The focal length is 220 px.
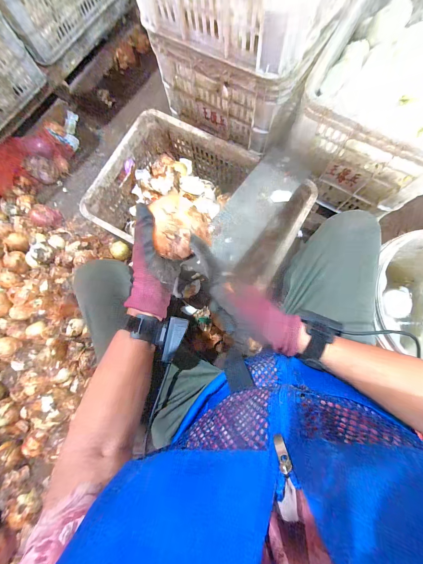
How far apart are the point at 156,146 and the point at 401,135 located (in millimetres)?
639

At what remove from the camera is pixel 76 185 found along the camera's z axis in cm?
91.6

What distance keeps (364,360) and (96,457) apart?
334 mm

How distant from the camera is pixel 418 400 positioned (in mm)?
241

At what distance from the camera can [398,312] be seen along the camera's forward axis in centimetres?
63.7

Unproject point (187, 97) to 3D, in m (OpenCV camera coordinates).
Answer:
(-0.061, -0.478, 0.573)

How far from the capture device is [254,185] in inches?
20.72

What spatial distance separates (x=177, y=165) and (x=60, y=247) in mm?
523

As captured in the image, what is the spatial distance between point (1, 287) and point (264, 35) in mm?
1005

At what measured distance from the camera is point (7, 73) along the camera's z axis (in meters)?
0.708

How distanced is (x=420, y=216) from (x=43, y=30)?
1481 mm

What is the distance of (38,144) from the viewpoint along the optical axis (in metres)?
0.851

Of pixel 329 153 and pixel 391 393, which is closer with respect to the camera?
pixel 391 393

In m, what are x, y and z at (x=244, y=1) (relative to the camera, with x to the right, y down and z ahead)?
(0.050, -0.424, 0.334)

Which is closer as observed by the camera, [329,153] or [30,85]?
[329,153]

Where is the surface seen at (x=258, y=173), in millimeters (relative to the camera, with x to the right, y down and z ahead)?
(113, -259, 528)

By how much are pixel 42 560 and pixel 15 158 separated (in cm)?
111.5

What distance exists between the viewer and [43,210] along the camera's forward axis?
0.839 meters

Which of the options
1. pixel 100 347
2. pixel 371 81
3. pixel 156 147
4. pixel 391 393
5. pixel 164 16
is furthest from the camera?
pixel 156 147

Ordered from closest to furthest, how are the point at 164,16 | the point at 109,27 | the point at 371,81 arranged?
the point at 164,16
the point at 371,81
the point at 109,27

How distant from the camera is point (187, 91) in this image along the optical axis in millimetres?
555

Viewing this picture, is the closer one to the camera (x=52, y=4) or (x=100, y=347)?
(x=100, y=347)

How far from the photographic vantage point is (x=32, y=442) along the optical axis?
2.234 feet
